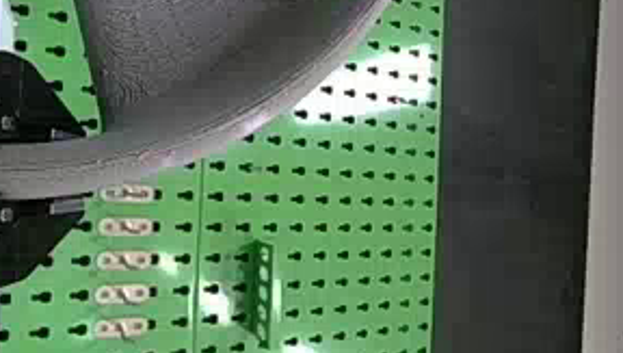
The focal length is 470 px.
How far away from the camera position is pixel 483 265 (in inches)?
43.94

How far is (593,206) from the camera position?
4.345 feet

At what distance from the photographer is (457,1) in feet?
3.481

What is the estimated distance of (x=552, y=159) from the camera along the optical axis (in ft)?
4.067

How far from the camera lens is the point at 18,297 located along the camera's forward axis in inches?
23.71

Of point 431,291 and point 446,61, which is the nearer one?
point 431,291

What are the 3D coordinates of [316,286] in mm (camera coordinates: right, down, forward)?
(8, 194, 830)

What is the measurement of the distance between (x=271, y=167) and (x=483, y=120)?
22.60 inches

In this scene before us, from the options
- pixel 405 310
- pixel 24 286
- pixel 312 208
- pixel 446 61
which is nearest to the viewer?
pixel 24 286

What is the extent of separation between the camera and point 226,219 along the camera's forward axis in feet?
2.453

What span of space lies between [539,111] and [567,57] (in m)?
0.187

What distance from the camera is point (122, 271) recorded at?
0.668 meters

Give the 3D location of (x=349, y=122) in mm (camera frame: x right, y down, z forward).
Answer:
(68, -101, 877)

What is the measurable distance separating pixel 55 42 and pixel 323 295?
590 mm

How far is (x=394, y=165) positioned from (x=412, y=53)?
0.226 meters

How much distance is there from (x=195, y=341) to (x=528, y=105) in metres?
0.962

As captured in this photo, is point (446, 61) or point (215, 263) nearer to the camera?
point (215, 263)

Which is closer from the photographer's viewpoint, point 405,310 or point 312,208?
point 312,208

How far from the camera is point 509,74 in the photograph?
1157mm

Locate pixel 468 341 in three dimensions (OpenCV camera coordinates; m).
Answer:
(0.352, 0.372, 1.088)

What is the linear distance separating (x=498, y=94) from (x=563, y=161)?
11.37 inches

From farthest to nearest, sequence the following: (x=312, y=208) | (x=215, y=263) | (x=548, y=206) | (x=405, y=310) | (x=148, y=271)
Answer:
(x=548, y=206) → (x=405, y=310) → (x=312, y=208) → (x=215, y=263) → (x=148, y=271)

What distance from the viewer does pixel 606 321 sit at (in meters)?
1.350
